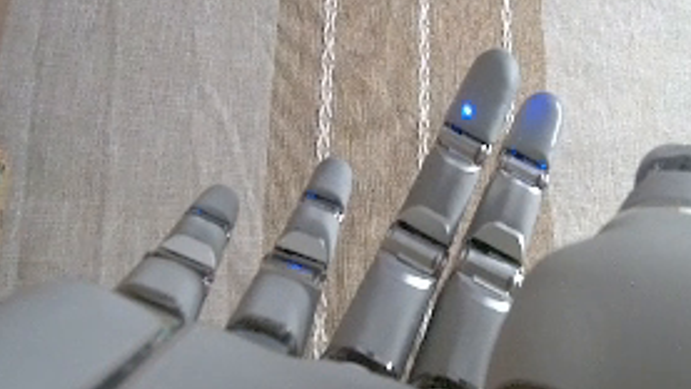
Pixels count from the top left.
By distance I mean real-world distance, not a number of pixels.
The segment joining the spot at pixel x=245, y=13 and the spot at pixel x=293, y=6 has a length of 4.9 cm.
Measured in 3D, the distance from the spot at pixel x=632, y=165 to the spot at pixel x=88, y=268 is 59.8 cm.
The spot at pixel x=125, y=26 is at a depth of 55.9 cm.
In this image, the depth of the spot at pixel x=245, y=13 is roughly 58.9 cm.
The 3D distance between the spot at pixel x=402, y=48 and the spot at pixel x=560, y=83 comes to 20.4 cm.
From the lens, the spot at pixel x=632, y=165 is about 65.3 cm away.
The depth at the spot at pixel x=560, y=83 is 65.7 cm.
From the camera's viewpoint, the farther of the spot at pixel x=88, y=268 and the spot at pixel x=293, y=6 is the spot at pixel x=293, y=6.
